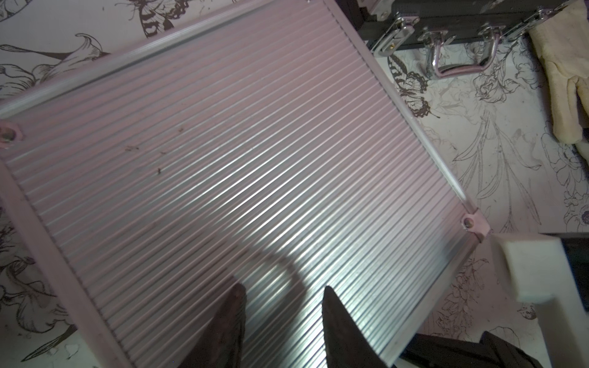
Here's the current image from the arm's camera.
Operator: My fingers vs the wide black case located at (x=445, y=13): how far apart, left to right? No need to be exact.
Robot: 15 cm right
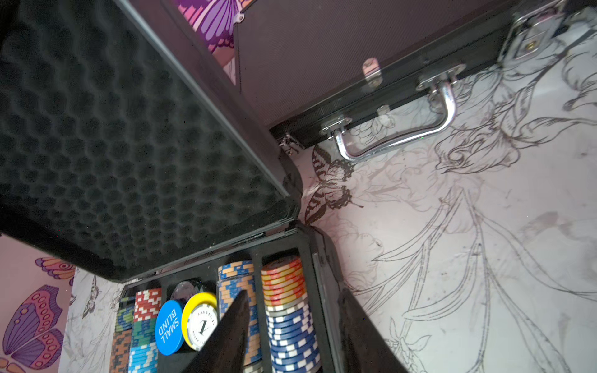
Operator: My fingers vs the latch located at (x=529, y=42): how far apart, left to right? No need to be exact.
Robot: 17 cm right
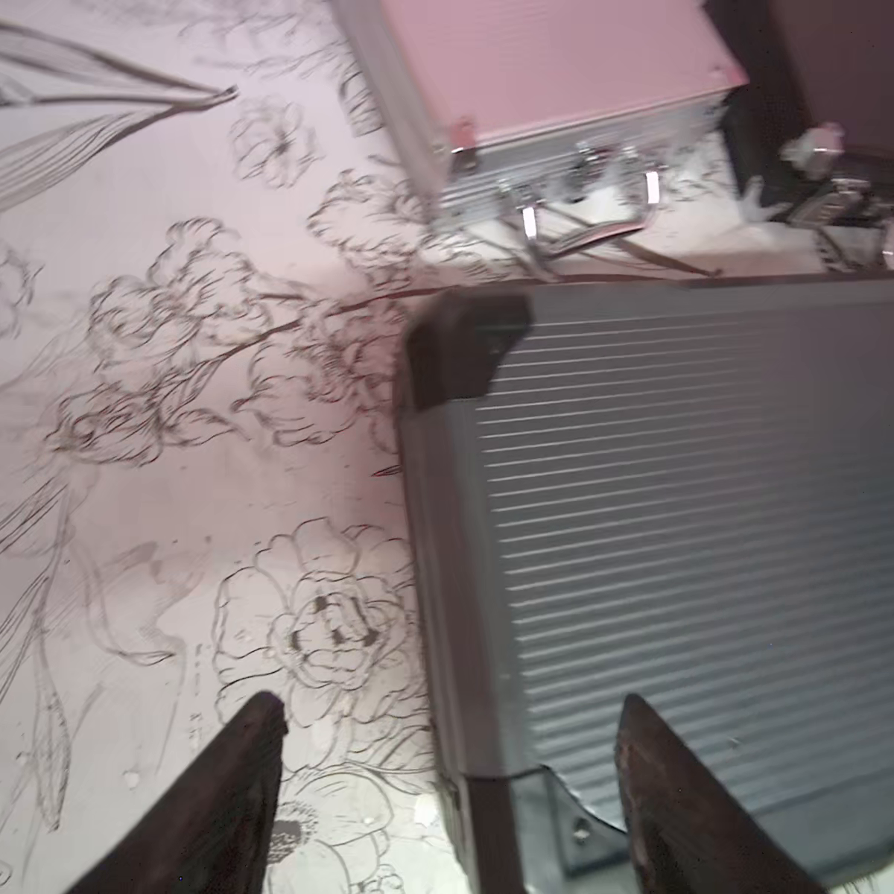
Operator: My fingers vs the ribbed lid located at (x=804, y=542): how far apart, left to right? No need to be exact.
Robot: 13 cm right
